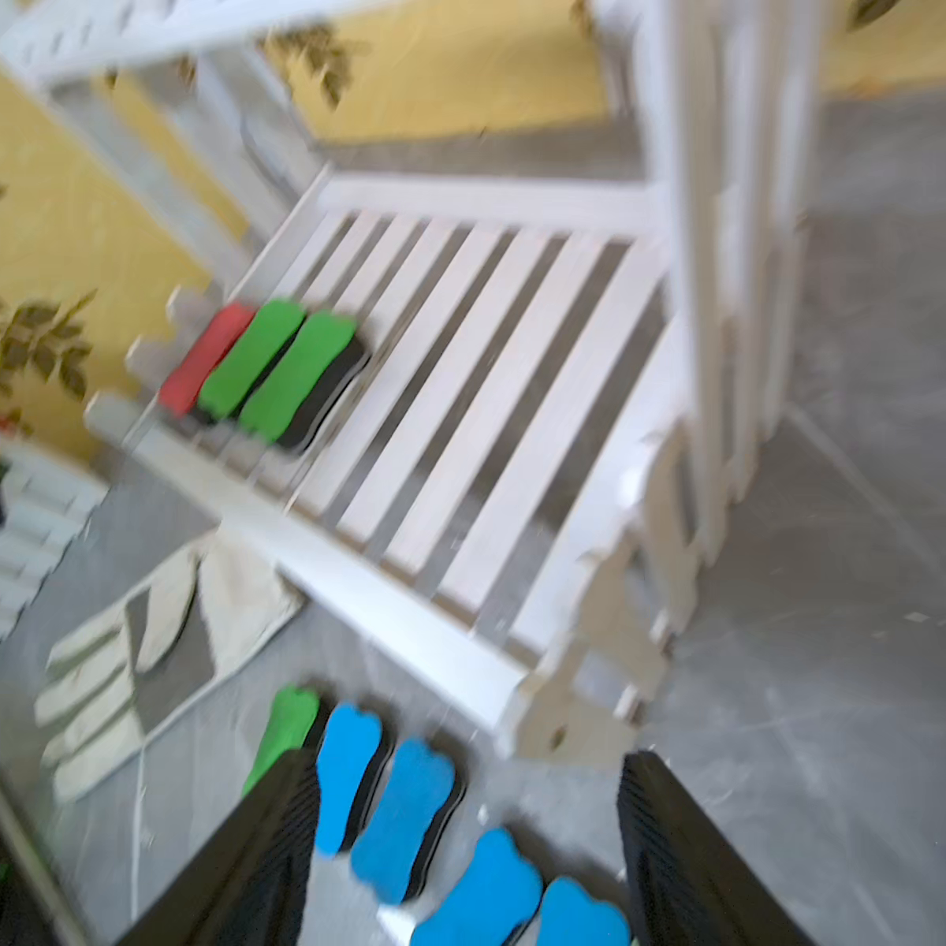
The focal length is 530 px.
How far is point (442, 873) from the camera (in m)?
0.283
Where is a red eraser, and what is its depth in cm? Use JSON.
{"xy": [229, 323], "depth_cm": 31.0}
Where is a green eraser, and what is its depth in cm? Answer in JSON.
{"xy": [277, 323], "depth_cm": 29.1}
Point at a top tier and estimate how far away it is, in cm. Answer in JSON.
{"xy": [61, 41], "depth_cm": 19.9}
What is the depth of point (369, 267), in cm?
31.5
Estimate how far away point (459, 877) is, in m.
0.279
